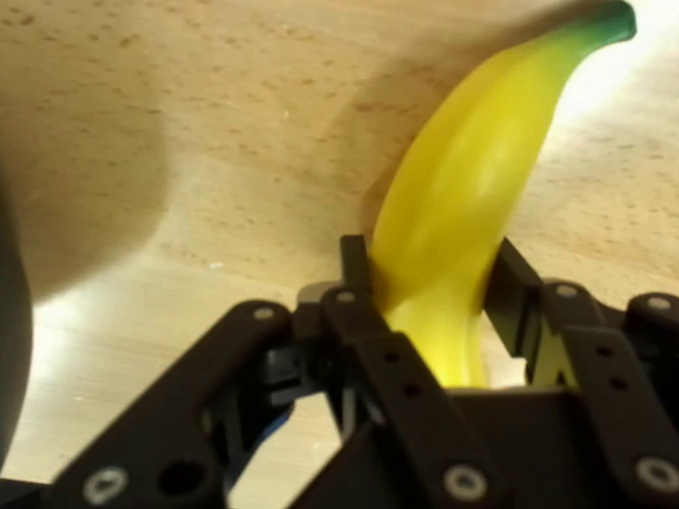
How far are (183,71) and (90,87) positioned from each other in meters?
0.027

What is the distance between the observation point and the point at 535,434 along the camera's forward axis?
0.084m

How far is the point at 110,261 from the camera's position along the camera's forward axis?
0.598 feet

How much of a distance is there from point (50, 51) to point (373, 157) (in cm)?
9.2

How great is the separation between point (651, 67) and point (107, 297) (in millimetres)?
189

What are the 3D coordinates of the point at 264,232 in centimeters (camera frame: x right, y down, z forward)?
(-2.5, -0.7, 17.4)

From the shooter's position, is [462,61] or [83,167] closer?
[462,61]

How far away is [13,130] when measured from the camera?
0.154 m

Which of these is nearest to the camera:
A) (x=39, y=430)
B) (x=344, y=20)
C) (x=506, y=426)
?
(x=506, y=426)

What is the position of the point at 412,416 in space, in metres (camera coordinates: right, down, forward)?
(0.011, 0.024, 0.077)

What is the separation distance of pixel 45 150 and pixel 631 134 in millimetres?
174

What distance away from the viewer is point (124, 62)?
0.462ft

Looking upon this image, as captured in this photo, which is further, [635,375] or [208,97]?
[208,97]

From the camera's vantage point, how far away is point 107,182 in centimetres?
16.3

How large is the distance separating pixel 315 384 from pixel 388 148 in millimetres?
73

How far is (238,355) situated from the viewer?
4.05 inches

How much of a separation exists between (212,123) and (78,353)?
0.392 feet

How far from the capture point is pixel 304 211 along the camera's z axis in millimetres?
168

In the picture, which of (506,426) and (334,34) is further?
(334,34)

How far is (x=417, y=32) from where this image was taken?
0.134 metres

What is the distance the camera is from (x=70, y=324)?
0.661 ft

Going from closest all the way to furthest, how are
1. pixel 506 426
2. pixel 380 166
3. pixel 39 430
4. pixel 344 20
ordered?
pixel 506 426 → pixel 344 20 → pixel 380 166 → pixel 39 430

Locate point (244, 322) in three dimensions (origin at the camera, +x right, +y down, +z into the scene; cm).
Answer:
(-2.1, 1.5, 11.4)
